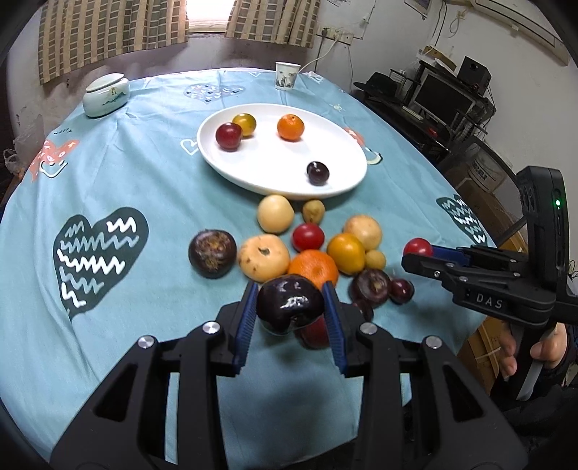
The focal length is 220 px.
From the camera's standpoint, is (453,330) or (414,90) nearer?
(453,330)

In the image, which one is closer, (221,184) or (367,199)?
(221,184)

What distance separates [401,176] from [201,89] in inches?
20.82

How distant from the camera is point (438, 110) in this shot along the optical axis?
3.601 feet

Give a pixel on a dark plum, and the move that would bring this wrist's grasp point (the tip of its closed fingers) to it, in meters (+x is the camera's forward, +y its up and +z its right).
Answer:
(289,303), offset (-0.028, 0.000, 0.001)

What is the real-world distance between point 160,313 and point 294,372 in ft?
0.395

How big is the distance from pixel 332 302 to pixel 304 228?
128mm

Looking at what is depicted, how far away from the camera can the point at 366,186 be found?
0.329m

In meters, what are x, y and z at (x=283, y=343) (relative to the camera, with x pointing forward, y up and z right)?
(0.165, -0.093, -0.004)

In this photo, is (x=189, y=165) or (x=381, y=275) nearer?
(x=381, y=275)

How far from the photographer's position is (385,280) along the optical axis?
0.203m

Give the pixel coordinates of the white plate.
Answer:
(347,183)

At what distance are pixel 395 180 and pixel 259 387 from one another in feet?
1.211

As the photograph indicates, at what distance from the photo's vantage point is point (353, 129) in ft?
1.472

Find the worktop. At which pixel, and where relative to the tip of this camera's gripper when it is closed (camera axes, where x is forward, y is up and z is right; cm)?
(145, 188), offset (10.5, 8.7, -18.2)

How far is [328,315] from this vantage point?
97 mm

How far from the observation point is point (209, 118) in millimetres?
303

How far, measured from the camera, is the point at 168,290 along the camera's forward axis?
17.1 cm

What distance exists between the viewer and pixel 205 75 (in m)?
0.539

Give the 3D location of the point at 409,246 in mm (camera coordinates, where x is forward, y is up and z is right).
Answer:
(187, -16, 114)
